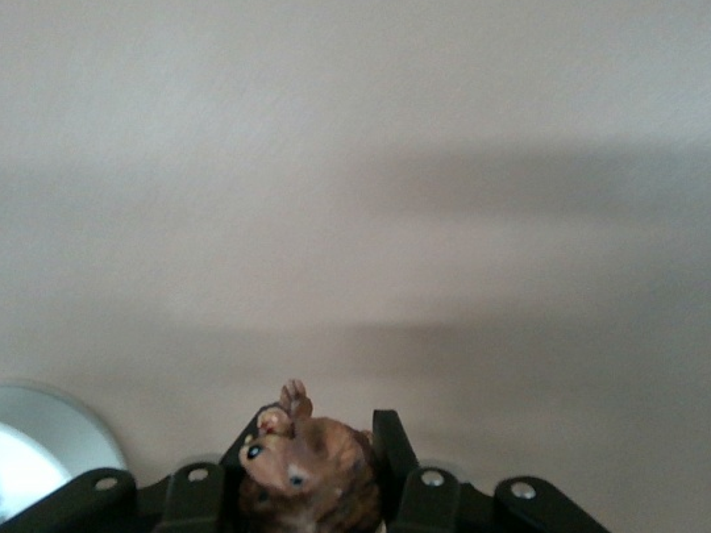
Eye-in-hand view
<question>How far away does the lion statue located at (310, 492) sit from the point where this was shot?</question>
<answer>Around 0.114 m.</answer>
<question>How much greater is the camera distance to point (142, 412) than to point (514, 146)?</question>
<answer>Around 0.046 m.</answer>
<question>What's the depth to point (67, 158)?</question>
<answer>Around 0.248 m.</answer>
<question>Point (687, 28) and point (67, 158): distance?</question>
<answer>Around 0.288 m.</answer>
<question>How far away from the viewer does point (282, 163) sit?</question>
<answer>Around 0.240 m.</answer>
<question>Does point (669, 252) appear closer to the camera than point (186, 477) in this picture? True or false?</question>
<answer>False.</answer>
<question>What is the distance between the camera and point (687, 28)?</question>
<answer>Around 0.214 m.</answer>
